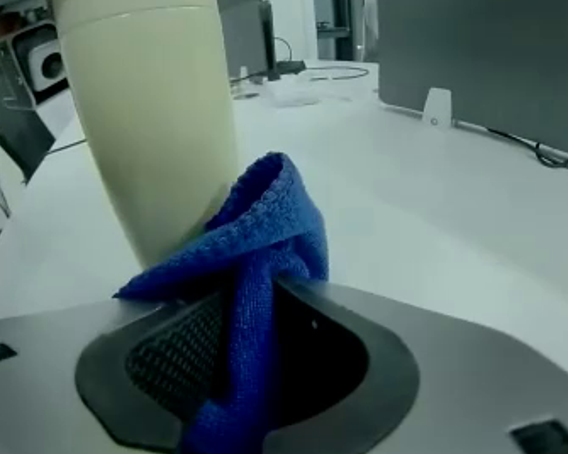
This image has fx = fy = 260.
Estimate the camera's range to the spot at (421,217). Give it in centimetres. 21 cm from the camera.
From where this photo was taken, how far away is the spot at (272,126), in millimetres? Close to 405 mm.
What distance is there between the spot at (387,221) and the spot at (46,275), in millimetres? The distance is about 288 mm.
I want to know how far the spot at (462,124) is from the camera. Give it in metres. 0.35 m or so.
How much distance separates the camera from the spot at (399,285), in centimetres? 16 cm or so.
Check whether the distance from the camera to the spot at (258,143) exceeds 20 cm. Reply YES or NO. YES
